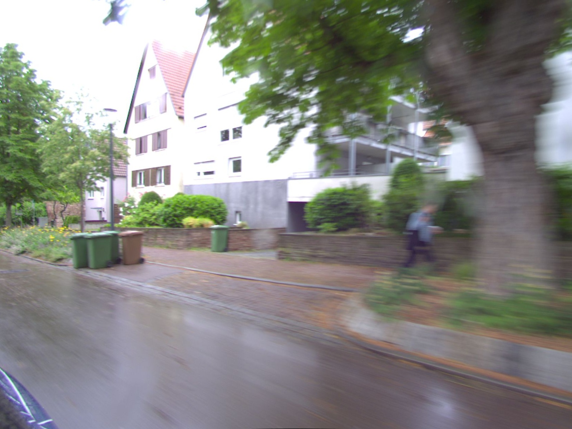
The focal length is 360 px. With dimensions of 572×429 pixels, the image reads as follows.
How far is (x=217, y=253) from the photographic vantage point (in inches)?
565

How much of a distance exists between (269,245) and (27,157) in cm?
1738

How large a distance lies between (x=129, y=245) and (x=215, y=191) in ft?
33.9

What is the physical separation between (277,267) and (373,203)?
10.6 ft

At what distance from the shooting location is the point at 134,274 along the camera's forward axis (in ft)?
33.4

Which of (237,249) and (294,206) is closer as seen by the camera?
(237,249)

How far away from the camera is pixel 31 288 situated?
8234mm

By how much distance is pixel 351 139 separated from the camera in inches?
348

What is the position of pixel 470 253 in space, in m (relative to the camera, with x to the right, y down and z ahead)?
(3.90, 0.80, 7.41)

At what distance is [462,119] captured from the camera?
470 cm

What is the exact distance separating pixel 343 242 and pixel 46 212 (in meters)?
50.2

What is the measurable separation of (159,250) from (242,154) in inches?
261

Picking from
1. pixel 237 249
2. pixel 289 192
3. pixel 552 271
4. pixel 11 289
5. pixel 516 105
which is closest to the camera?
pixel 552 271

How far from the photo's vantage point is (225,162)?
20827 millimetres

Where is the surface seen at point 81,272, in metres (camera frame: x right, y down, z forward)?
(-6.09, 1.69, 10.89)

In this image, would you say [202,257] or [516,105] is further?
[202,257]

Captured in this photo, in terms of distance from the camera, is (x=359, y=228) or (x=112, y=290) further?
(x=112, y=290)

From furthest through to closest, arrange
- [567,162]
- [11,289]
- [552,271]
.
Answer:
1. [567,162]
2. [11,289]
3. [552,271]

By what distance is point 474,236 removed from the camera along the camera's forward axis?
25.3ft

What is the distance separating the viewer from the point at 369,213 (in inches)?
433

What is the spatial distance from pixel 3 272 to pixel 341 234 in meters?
10.1

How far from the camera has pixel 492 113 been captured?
13.0 feet

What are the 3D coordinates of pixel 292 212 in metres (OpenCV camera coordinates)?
(0.31, -0.09, 17.16)
